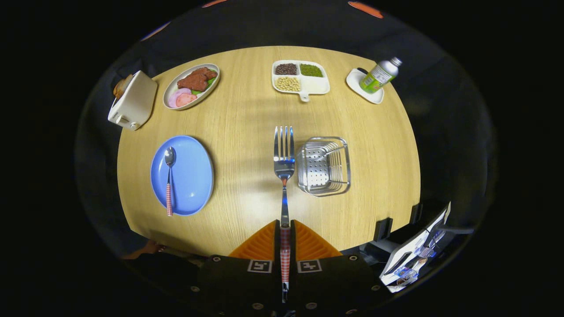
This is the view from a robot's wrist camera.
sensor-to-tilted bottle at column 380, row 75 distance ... 24.7 cm
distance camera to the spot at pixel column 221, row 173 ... 30.1 cm
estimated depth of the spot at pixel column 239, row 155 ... 30.7 cm
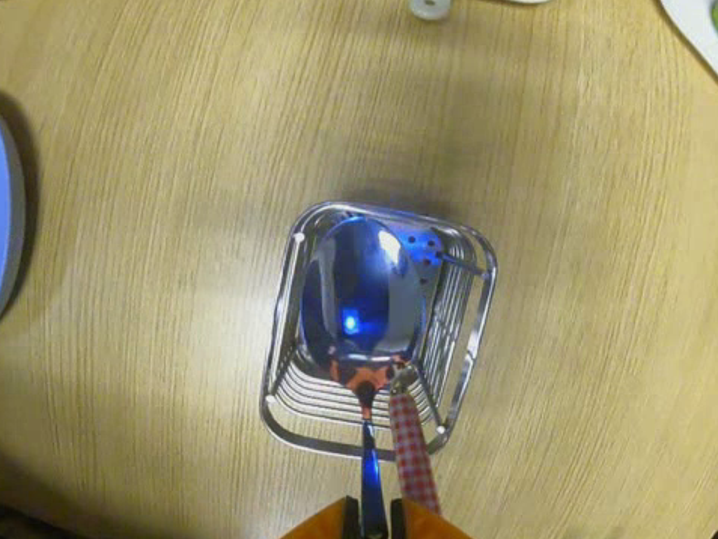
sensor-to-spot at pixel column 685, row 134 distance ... 24.9 cm
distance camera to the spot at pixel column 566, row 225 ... 26.1 cm
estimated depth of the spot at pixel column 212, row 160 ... 26.5 cm
